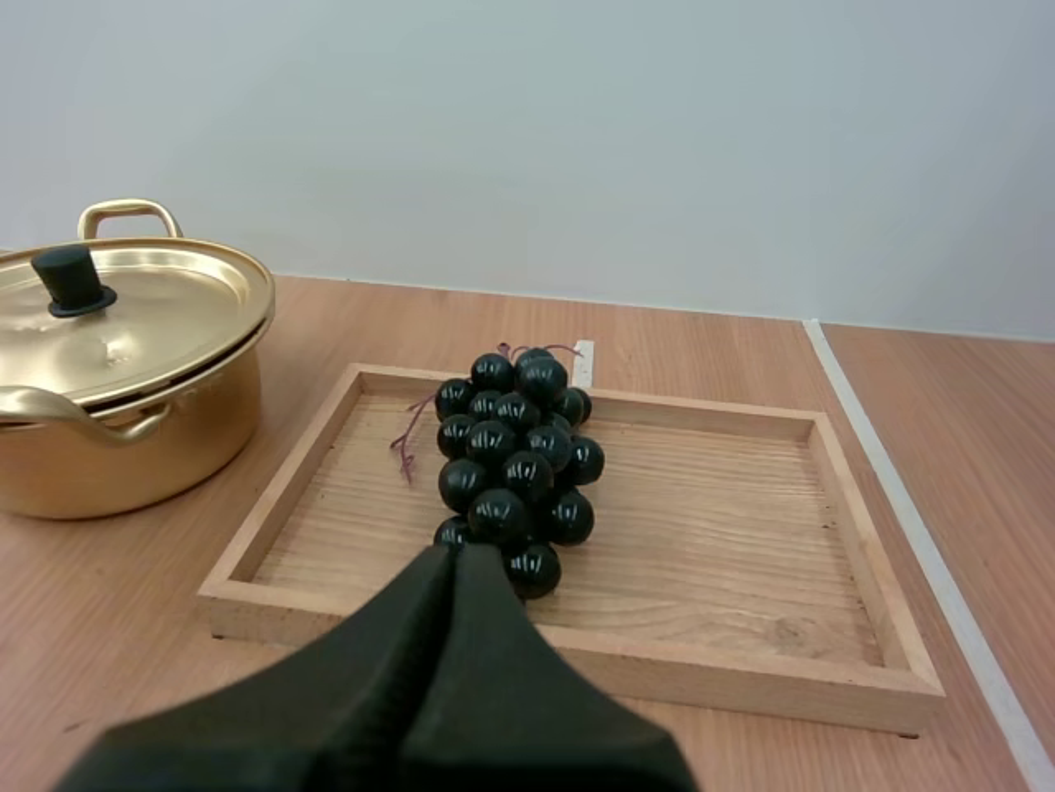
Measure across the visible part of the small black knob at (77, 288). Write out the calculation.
Physical span ≈ 2.9 cm
Endpoints: (61, 248), (87, 312)
Span in the image = √((87 - 61)² + (312 - 248)²) = 69 px
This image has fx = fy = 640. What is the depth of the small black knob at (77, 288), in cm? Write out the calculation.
Depth = focal length × physical span / span in the image = 640 × 2.9 / 69 = 26.9 cm
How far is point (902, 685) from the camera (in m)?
0.21
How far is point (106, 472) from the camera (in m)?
0.27
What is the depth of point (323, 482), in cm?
30.2
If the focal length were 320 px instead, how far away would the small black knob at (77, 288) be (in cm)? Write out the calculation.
Depth = focal length × physical span / span in the image = 320 × 2.9 / 69 = 13.4 cm
